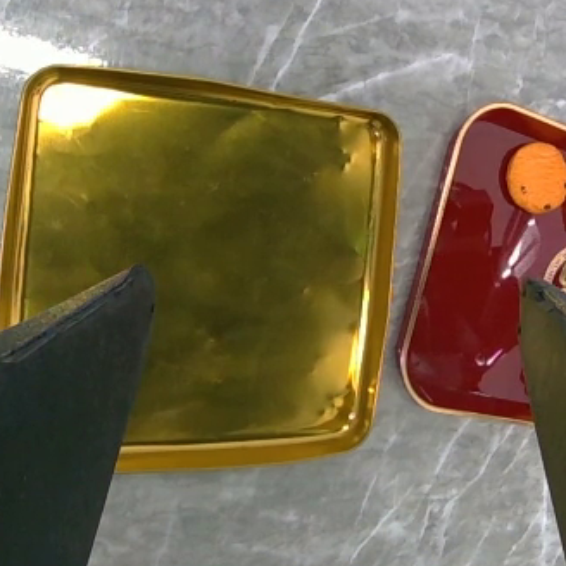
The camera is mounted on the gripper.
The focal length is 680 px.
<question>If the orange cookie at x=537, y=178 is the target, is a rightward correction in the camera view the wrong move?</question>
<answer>no</answer>
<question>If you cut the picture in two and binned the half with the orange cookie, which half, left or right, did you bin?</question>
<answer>right</answer>
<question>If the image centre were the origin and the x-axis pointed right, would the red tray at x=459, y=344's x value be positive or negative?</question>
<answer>positive</answer>
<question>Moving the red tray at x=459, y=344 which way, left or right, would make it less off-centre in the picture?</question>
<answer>left</answer>
